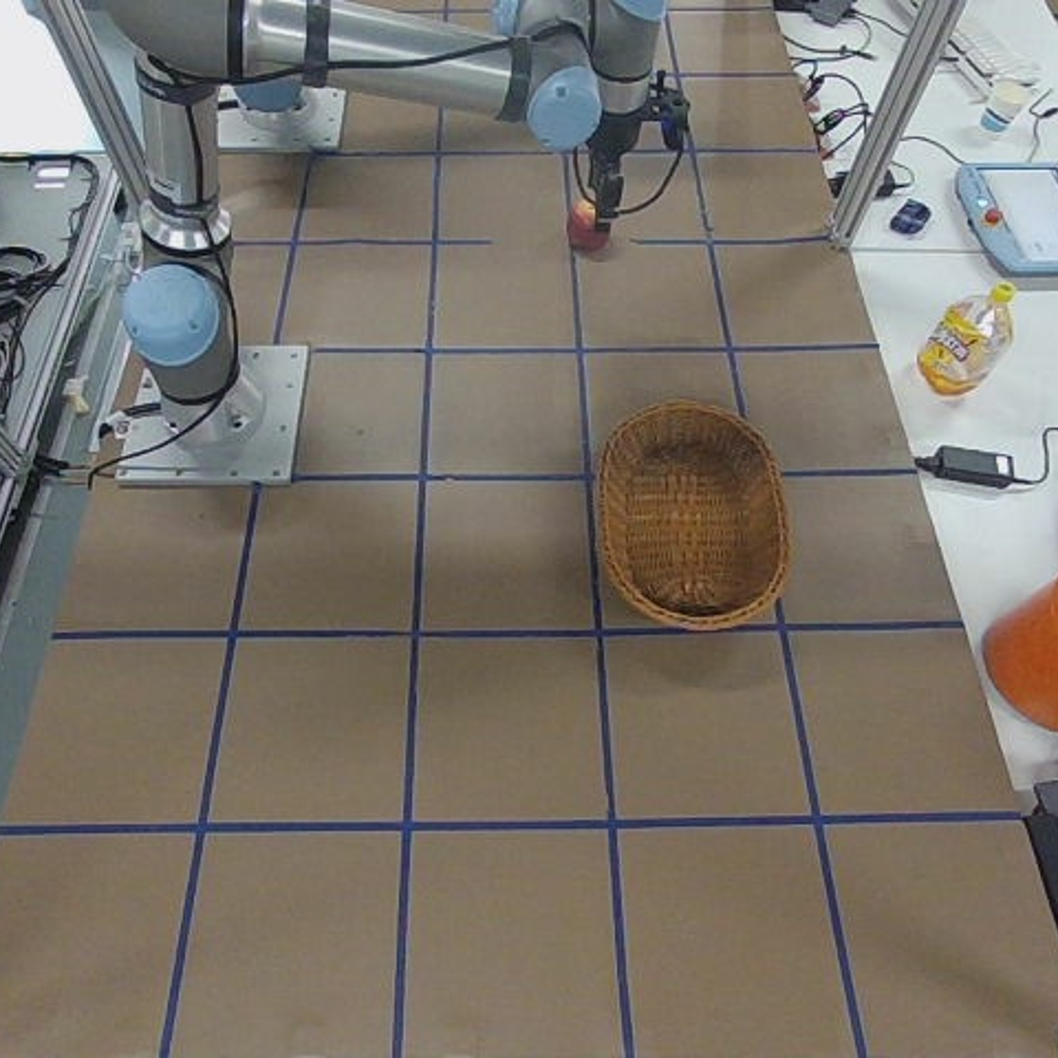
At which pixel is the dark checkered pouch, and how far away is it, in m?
(911, 217), 1.520 m
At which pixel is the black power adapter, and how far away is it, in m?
(986, 466), 1.254 m
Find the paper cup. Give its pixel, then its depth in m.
(997, 115), 1.647 m
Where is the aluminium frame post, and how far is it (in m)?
(929, 42), 1.101 m
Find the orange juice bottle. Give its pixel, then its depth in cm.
(968, 342), 126.2 cm
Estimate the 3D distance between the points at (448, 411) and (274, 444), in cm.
26.2
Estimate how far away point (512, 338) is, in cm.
130.6
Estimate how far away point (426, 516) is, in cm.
114.8
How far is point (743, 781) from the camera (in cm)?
96.4
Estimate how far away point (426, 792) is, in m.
0.964
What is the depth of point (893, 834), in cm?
93.4
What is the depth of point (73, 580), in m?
1.101
